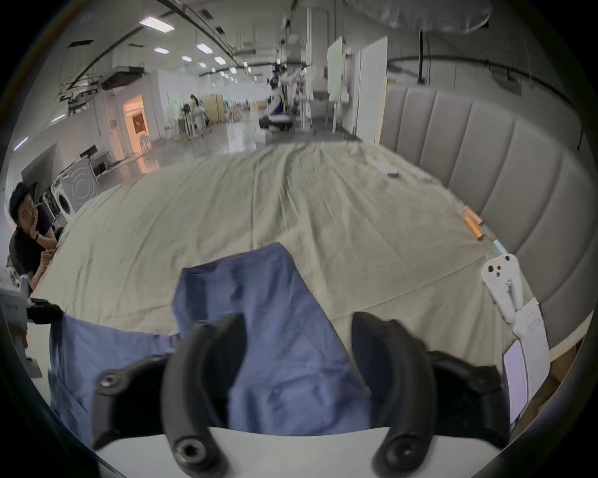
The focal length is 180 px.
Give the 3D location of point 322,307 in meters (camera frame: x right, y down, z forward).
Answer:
(0.029, 0.085, 0.207)

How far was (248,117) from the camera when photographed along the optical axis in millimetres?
4992

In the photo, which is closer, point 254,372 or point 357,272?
point 254,372

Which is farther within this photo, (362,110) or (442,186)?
(362,110)

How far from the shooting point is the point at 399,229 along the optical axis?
0.306 meters

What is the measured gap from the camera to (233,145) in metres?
2.711

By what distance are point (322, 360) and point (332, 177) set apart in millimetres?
428

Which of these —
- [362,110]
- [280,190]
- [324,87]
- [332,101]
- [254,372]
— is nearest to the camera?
[254,372]

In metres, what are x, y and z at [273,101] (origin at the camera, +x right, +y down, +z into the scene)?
(-0.511, -2.736, 2.803)

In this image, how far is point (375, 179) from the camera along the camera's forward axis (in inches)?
18.07

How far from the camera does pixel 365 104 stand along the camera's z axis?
83.35 inches

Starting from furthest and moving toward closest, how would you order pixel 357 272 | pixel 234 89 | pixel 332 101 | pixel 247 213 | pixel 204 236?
1. pixel 234 89
2. pixel 332 101
3. pixel 247 213
4. pixel 204 236
5. pixel 357 272

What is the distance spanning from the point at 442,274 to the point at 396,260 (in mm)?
92

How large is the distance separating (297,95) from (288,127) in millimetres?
792

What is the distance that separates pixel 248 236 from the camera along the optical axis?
11.78 inches

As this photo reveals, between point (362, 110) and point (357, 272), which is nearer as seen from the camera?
point (357, 272)

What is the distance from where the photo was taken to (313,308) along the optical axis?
0.205 metres

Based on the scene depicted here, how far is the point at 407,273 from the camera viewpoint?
0.236 m

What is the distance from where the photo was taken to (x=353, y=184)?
43.4 cm

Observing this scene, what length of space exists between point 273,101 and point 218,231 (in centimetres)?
370.6

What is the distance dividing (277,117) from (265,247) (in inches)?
145.00

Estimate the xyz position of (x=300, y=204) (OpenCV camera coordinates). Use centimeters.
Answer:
(0.3, -7.2, 36.4)

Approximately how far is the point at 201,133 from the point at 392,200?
5542mm
